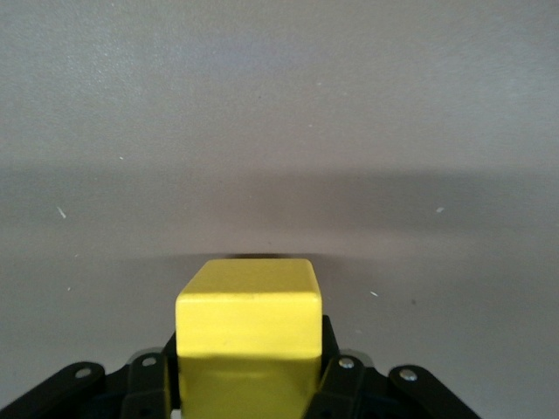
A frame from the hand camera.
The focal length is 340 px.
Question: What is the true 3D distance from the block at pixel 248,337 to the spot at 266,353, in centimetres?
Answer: I'd say 0.9 centimetres.

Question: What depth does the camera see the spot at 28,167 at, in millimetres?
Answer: It's about 163 millimetres away.

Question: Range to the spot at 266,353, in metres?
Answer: Maybe 0.121 metres.

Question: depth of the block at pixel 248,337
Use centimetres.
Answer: 12.1 centimetres or so.

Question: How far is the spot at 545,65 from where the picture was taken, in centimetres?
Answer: I'd say 15.0 centimetres.

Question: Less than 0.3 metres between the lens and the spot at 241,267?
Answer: yes

